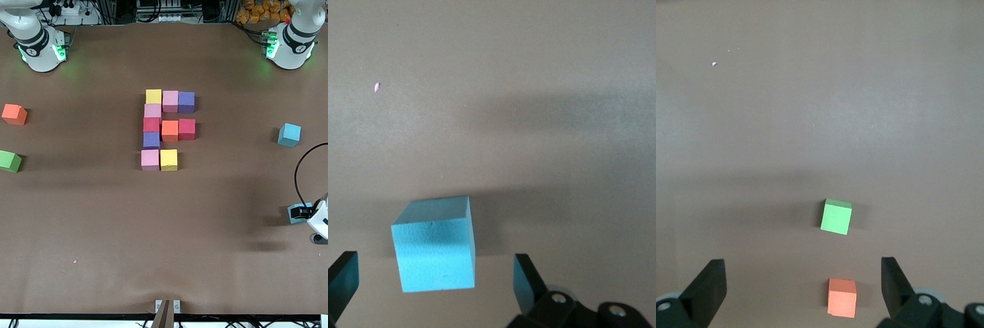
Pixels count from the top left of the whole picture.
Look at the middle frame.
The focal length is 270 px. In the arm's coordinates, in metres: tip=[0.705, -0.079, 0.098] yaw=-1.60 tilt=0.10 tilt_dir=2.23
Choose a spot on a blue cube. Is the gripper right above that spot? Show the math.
Blue cube: pixel (435, 244)
Where the gripper would land: (444, 238)
Offset right in the image ≈ -0.007 m
Offset up in the image ≈ -0.004 m
Image right, in the arm's axes = (cos(yaw), sin(yaw)) = (cos(-1.60), sin(-1.60)) = (-0.029, -1.000)
Image up, in the arm's axes = (-sin(yaw), cos(yaw)) = (1.000, -0.029)
Move = offset right · image right + offset up · image up = -0.007 · (-0.029, -1.000) + (-0.004) · (1.000, -0.029) = (-0.004, 0.007) m
Goal = tip + move = (0.705, -0.079) + (-0.004, 0.007) = (0.701, -0.072) m
Distance to move = √((-0.004)² + 0.007²) = 0.008 m
Lined up (within 0.02 m)? 0.008 < 0.02, so yes
